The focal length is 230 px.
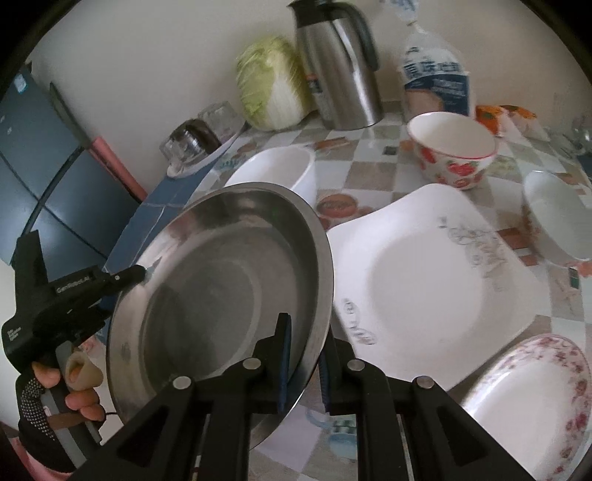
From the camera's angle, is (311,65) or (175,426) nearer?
(175,426)

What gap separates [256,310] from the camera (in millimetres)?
163

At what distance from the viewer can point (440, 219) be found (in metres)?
0.193

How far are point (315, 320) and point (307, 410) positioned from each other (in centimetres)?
11.3

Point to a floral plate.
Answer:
(525, 400)

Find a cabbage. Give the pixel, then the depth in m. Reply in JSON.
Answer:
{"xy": [274, 81], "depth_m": 0.318}

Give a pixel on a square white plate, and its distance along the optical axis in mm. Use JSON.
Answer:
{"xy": [429, 292], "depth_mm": 172}

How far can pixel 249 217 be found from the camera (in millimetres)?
203

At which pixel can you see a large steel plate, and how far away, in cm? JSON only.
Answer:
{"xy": [207, 296], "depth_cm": 18.7}

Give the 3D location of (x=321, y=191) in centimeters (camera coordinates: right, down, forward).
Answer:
(2.9, -9.1, 29.1)

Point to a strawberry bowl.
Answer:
(451, 152)

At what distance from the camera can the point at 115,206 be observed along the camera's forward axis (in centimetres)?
107.0

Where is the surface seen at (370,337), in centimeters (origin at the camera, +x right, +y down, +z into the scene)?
(5.5, 6.0, 16.4)

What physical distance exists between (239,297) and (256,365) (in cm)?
10.2

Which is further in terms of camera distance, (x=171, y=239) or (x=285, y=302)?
(x=171, y=239)

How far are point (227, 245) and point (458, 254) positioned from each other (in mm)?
217

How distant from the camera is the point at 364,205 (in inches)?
10.01

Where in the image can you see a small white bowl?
(555,218)

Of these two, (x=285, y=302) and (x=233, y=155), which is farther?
(x=233, y=155)

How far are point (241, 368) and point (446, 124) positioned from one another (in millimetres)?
338

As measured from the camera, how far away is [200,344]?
168mm

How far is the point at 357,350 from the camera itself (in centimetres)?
15.3

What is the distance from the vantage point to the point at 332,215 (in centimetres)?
26.3
